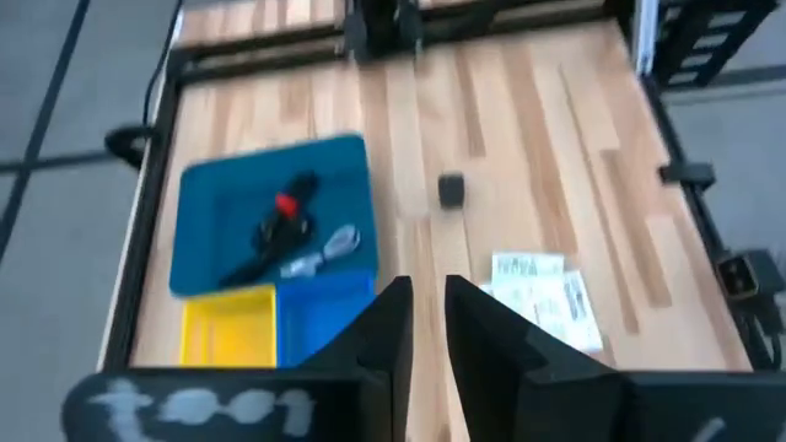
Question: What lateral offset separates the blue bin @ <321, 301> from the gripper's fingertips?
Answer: 11 cm to the left

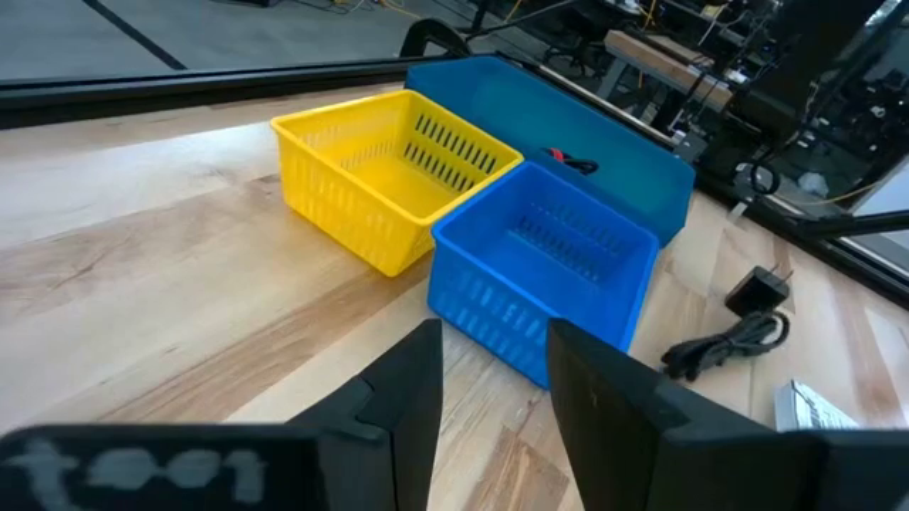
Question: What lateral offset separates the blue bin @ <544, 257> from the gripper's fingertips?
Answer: 6 cm to the right

